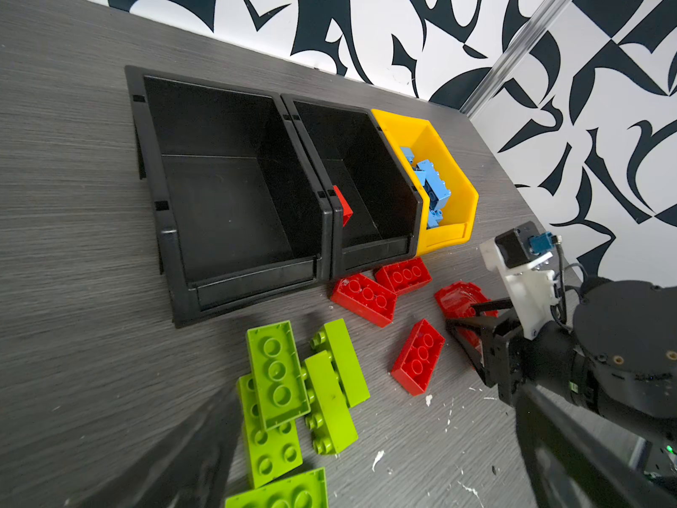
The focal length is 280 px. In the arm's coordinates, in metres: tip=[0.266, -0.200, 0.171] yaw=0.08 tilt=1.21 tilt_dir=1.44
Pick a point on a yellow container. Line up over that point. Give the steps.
Yellow container: pixel (408, 131)
Where the gripper would land: (270, 452)
Gap right in the image ≈ 0.110 m
Gap up in the image ≈ 0.370 m
Image right, in the arm's axes = (cos(yaw), sin(yaw)) = (cos(0.08), sin(0.08)) = (0.997, 0.080)
Image up, in the arm's axes = (-sin(yaw), cos(yaw)) = (-0.080, 0.997)
Move = gap right * image right + gap up * image up = 0.110 * (0.997, 0.080) + 0.370 * (-0.080, 0.997) = (0.080, 0.378) m
Target = tip + move = (0.266, -0.200) + (0.080, 0.378) = (0.346, 0.178) m
Distance to move = sqrt(0.080^2 + 0.378^2) = 0.386 m
Lined up before moving (within 0.02 m)? 0.386 >= 0.02, so no
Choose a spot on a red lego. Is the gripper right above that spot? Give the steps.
Red lego: pixel (416, 362)
Where the gripper would land: (270, 452)
Gap right in the image ≈ 0.125 m
Gap up in the image ≈ 0.071 m
Image right, in the arm's axes = (cos(yaw), sin(yaw)) = (cos(0.08), sin(0.08)) = (0.997, 0.080)
Image up, in the arm's axes = (-sin(yaw), cos(yaw)) = (-0.080, 0.997)
Move = gap right * image right + gap up * image up = 0.125 * (0.997, 0.080) + 0.071 * (-0.080, 0.997) = (0.119, 0.081) m
Target = tip + move = (0.266, -0.200) + (0.119, 0.081) = (0.385, -0.119) m
Distance to move = sqrt(0.119^2 + 0.081^2) = 0.144 m
Lined up (within 0.02 m)? 0.144 >= 0.02, so no
